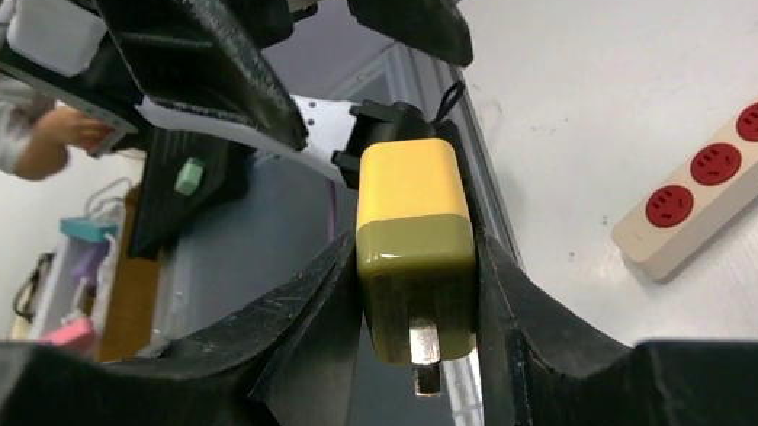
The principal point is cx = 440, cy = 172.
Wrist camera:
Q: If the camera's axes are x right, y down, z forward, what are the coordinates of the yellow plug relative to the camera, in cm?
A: (-0.5, 1.8, 12.1)
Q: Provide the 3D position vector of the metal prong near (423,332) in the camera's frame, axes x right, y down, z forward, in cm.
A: (-0.4, 3.5, 12.8)
